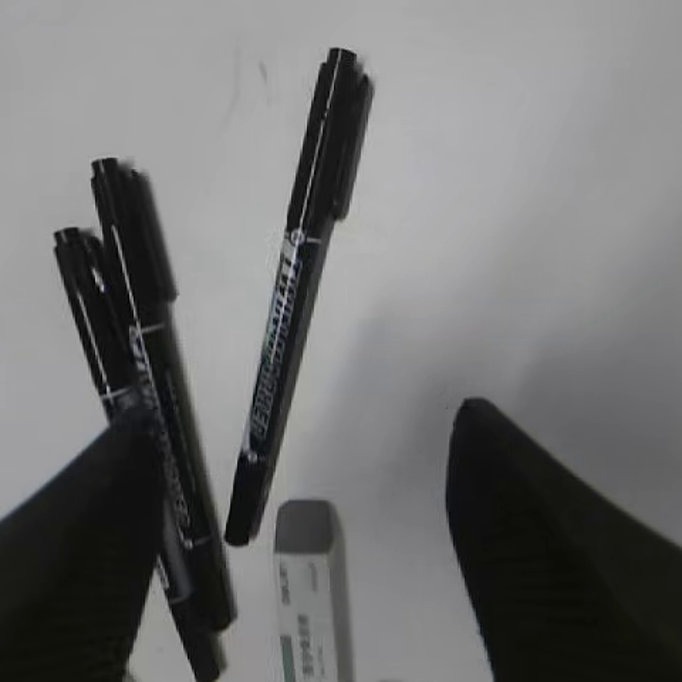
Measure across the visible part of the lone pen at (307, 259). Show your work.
Physical size ≈ 13.7 cm
Edge pixels: (244, 544), (353, 53)
Apparent size = √((353 - 244)² + (544 - 53)²) = 503 px
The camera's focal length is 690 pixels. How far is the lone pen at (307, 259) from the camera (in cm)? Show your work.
Distance = focal length × physical size / apparent size = 690 × 13.7 / 503 = 18.8 cm
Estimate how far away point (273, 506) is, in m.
0.199
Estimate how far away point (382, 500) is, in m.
0.191
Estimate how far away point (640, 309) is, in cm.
17.2
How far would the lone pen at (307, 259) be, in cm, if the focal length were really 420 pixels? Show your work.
Distance = focal length × physical size / apparent size = 420 × 13.7 / 503 = 11.4 cm
